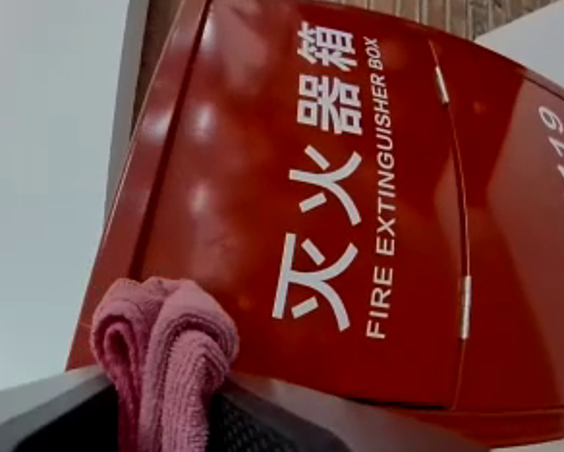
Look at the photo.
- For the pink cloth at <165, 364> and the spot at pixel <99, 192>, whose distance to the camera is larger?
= spot at pixel <99, 192>
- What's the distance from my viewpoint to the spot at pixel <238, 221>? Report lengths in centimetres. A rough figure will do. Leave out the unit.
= 16
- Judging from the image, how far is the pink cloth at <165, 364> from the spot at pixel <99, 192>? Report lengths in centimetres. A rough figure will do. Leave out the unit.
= 45
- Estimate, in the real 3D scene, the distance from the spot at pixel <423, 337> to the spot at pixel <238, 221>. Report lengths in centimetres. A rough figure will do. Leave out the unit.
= 12
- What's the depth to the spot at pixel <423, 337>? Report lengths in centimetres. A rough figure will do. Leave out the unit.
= 17
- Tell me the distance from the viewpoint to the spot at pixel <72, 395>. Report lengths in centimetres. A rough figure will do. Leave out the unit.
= 6
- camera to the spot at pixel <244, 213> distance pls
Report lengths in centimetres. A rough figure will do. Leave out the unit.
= 16
